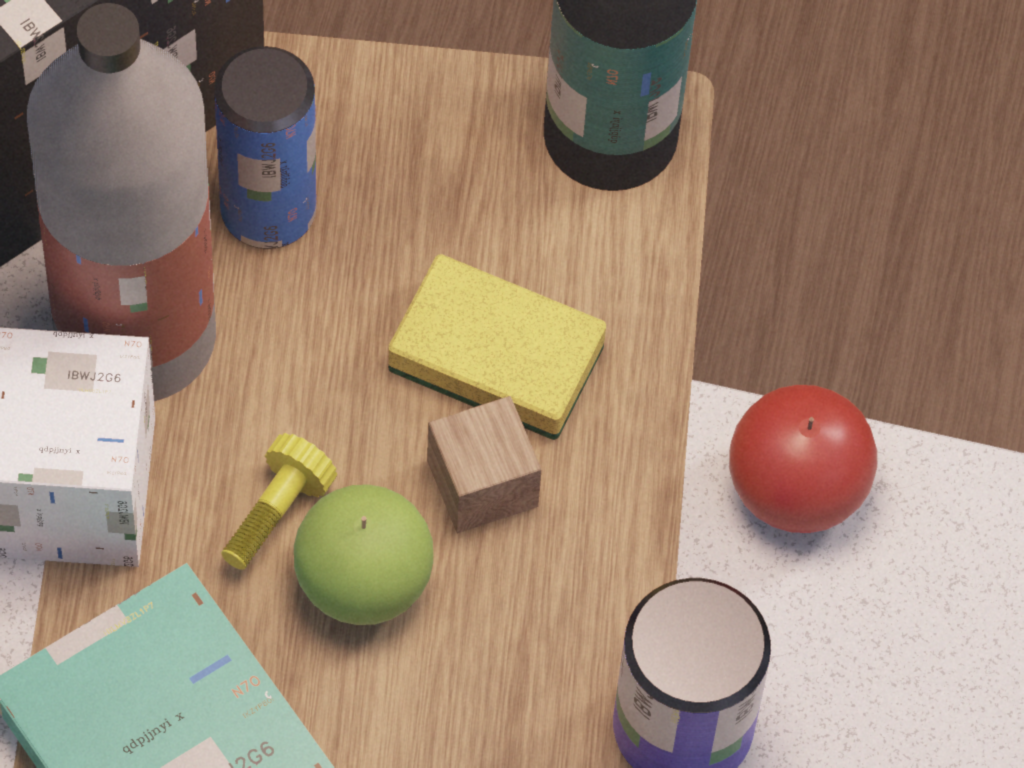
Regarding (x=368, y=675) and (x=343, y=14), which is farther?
(x=343, y=14)

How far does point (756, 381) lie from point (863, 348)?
0.08m

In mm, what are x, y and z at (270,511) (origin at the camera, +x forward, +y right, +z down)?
(2295, -127, 67)

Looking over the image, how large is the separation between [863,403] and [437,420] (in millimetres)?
890

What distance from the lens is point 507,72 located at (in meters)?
2.46

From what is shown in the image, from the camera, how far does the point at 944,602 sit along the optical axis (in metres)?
2.31

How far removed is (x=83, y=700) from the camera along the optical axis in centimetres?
224.5

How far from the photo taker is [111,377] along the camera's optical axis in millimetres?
2252

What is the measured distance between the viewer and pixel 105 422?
2.24 meters

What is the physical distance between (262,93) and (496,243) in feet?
0.61

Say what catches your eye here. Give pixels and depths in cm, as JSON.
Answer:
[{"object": "block", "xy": [483, 464], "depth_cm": 228.9}]

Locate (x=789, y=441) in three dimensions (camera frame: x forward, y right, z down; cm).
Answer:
(227.4, 14.5, 3.0)

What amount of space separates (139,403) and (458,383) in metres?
0.19

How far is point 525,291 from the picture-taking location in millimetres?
2359

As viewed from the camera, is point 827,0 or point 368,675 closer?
point 368,675

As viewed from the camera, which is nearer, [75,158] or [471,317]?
[75,158]

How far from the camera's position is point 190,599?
2273mm

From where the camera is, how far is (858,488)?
2285 mm
